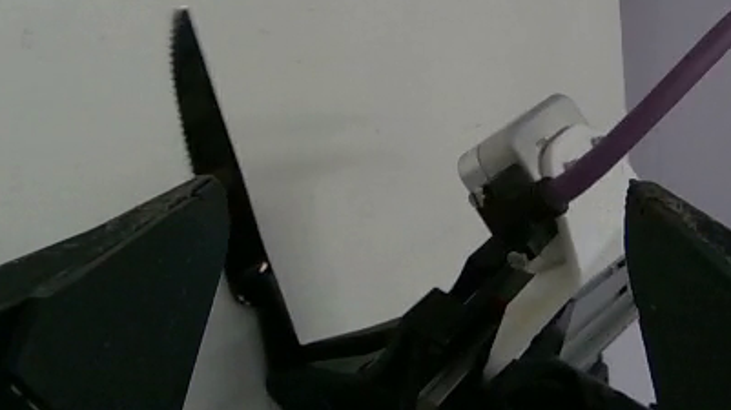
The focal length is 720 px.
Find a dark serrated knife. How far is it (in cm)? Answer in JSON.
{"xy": [252, 279], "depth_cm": 29.5}
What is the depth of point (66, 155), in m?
0.23
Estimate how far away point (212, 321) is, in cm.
27.8
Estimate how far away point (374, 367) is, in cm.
23.3
